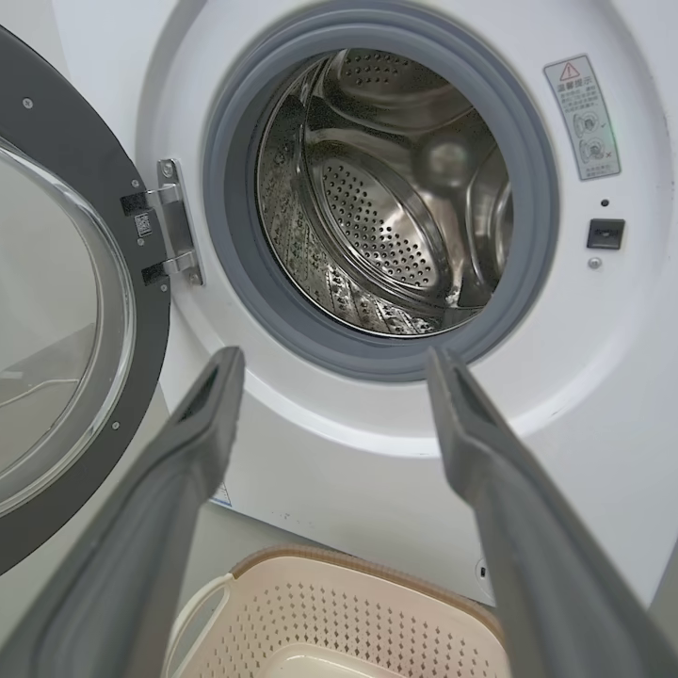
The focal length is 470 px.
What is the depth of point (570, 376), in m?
0.393
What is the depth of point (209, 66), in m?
0.419
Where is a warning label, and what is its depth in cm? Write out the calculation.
Location: (582, 117)
Edges: (565, 60), (604, 176)
Span in pixels = √((604 - 565)² + (176 - 60)²) = 122 px
True span ≈ 8.1 cm
Distance = focal length × true span / span in pixels = 470 × 8.1 / 122 = 31.2 cm
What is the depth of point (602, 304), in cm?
35.8
